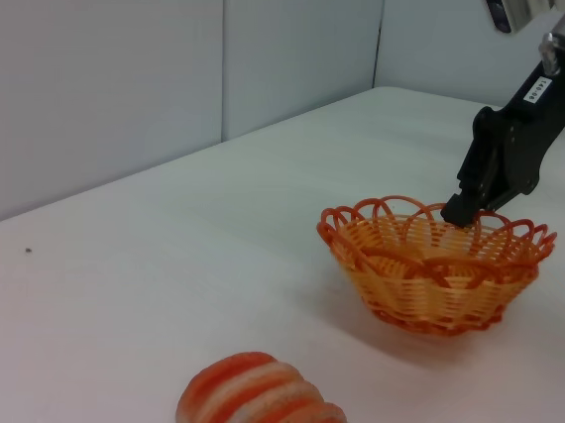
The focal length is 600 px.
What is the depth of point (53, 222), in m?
0.48
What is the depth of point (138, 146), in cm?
57.6
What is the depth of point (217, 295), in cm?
39.6
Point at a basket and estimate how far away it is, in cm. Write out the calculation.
Location: (431, 276)
Endpoints: (331, 250), (526, 285)
Span in pixels = √((526 − 331)² + (285 − 250)²) = 198 px
Actual span ≈ 11.1 cm
Distance = focal length × actual span ÷ span in pixels = 600 × 11.1 ÷ 198 = 33.6 cm
